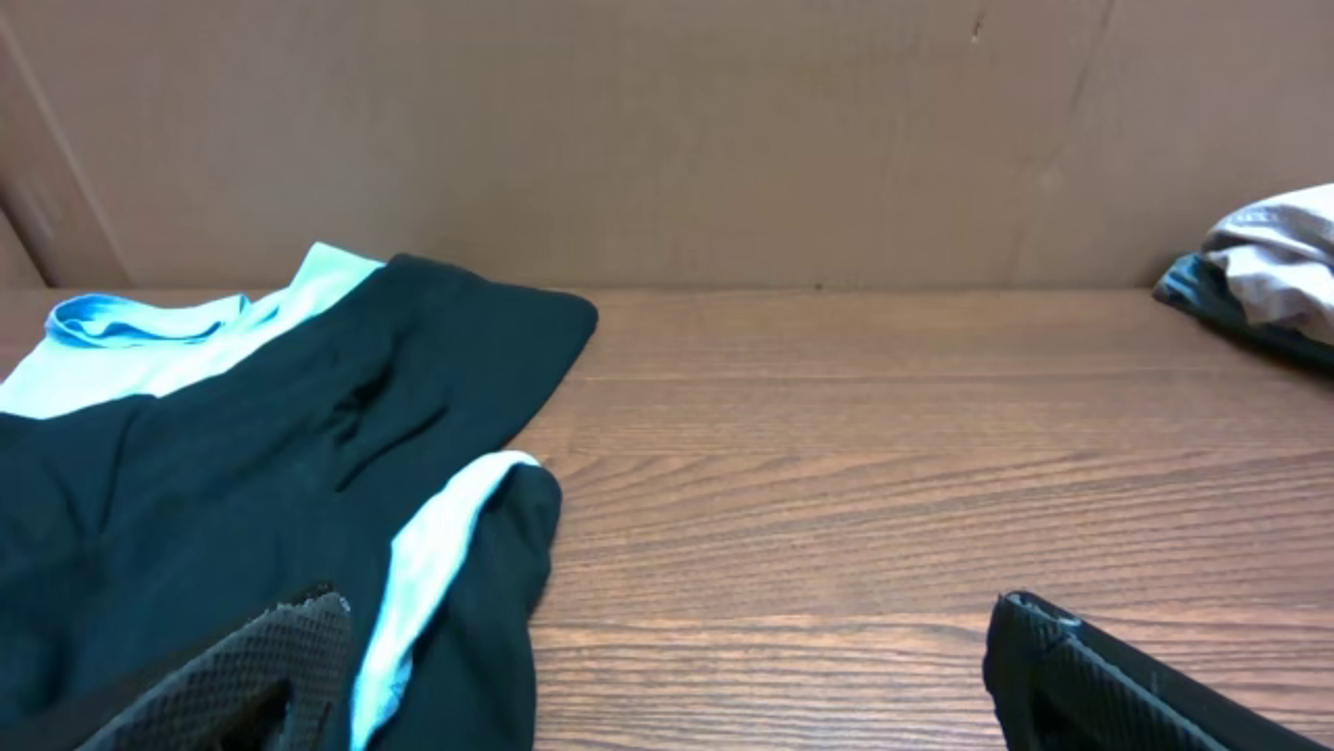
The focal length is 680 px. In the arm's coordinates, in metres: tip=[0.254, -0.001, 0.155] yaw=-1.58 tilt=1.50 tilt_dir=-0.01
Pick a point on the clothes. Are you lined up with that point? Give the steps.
Clothes: pixel (228, 482)
Where the gripper would land if lowered straight down: below the picture
Error right in the picture ≈ -0.209 m
Error up in the picture ≈ 0.187 m
Picture right, in the arm's axes = (cos(yaw), sin(yaw)) = (cos(-1.58), sin(-1.58)) = (-0.009, -1.000)
Picture up, in the arm's axes = (-sin(yaw), cos(yaw)) = (1.000, -0.009)
Move = error right * picture right + error up * picture up = -0.209 * (-0.009, -1.000) + 0.187 * (1.000, -0.009) = (0.189, 0.207) m
Goal = tip + move = (0.254, -0.001) + (0.189, 0.207) = (0.443, 0.206) m
Length of the move = sqrt(0.189^2 + 0.207^2) = 0.280 m
Lined up (within 0.02 m)? 0.280 >= 0.02, so no
